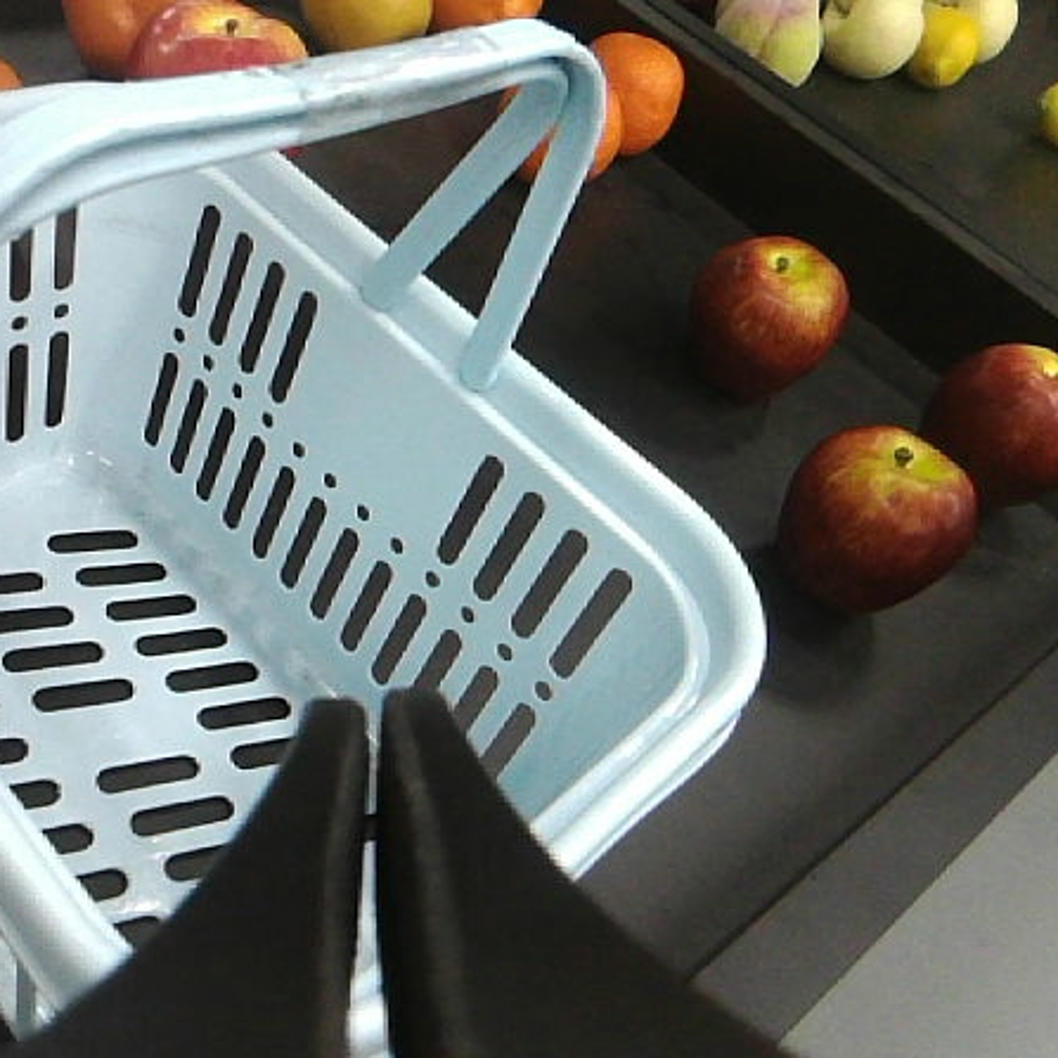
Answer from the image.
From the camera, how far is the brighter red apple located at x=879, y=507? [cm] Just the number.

48.7

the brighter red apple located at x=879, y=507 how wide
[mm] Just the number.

82

